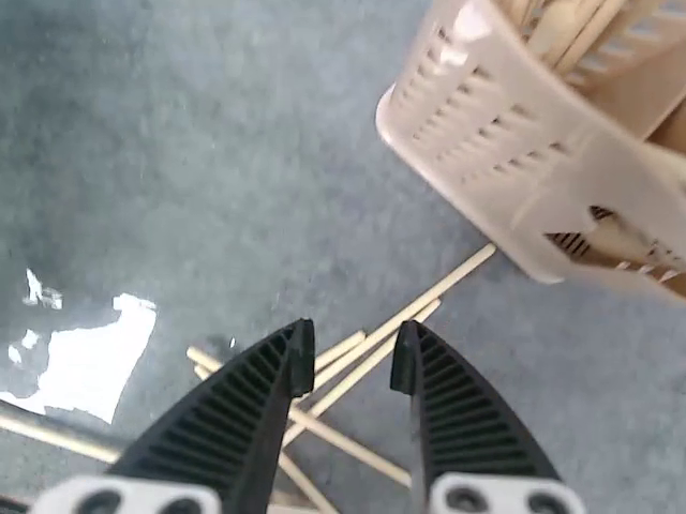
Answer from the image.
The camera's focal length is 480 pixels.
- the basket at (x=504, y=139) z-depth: 16.1 centimeters
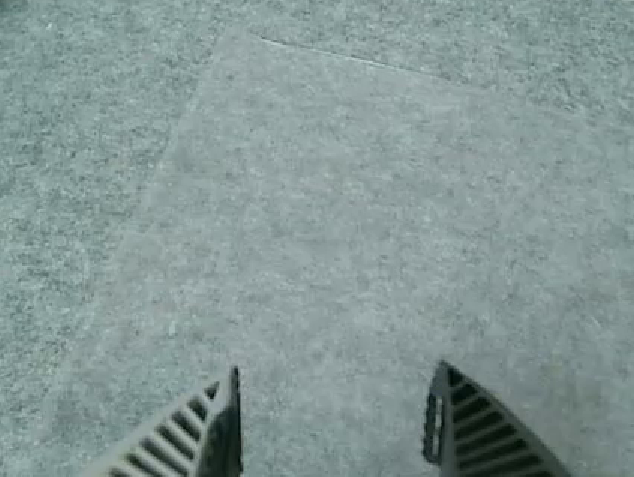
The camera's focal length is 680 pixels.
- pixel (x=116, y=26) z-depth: 41.1 centimeters
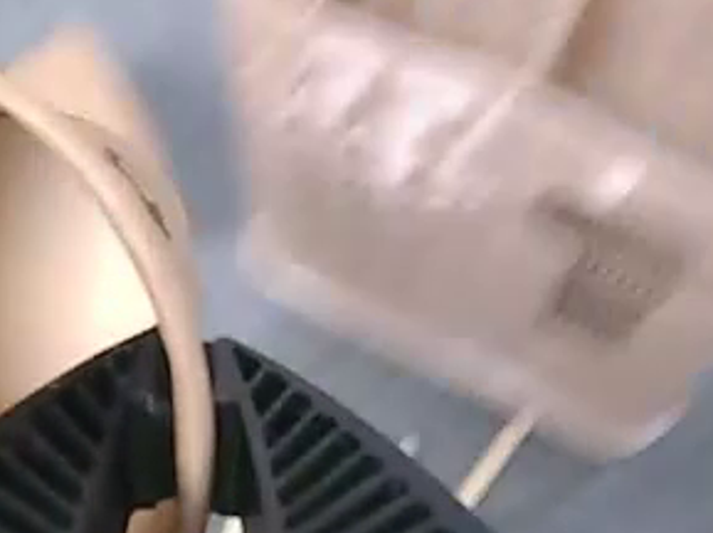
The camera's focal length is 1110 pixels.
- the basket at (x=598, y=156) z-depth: 21.0 centimeters
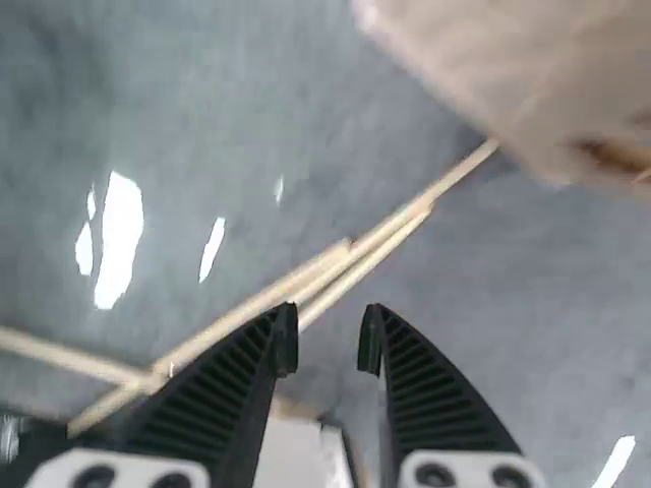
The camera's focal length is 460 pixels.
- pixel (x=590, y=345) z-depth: 25.3 centimeters
